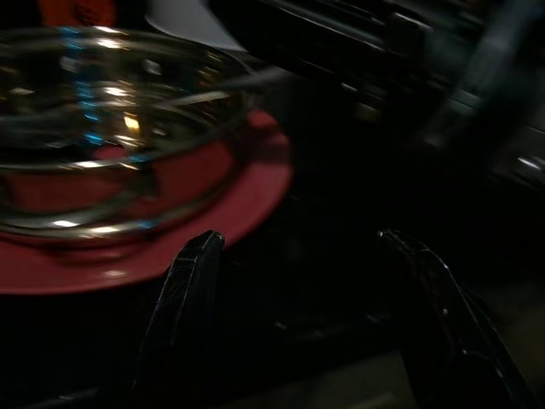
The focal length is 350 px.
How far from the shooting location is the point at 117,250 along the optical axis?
14.4 centimetres

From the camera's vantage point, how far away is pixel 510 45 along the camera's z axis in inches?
4.49

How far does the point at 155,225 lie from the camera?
0.492ft

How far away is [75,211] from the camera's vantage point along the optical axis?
135mm

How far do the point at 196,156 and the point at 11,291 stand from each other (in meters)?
0.085

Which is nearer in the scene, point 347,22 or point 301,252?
point 347,22

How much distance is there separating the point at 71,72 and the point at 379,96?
0.596 feet

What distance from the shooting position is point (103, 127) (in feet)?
0.679

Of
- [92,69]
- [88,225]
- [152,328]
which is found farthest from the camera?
[92,69]

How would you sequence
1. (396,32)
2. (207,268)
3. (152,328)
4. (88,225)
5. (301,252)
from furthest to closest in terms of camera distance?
(301,252), (88,225), (396,32), (207,268), (152,328)

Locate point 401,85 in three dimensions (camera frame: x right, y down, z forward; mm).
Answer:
(45, -41, 124)

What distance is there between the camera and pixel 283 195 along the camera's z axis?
0.205 metres

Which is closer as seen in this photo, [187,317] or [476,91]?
[187,317]

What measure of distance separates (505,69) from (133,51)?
0.199m

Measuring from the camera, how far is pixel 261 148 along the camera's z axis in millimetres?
211

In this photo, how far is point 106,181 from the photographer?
131 millimetres

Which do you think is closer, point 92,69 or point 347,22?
point 347,22

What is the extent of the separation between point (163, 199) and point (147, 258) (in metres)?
0.026

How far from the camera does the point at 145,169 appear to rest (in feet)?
0.446

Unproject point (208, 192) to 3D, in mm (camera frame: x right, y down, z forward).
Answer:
(-34, -4, 170)

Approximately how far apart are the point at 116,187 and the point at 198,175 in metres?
0.038

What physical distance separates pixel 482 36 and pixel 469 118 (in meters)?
0.027

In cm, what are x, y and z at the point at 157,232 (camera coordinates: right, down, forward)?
(-5.3, 1.4, 15.3)
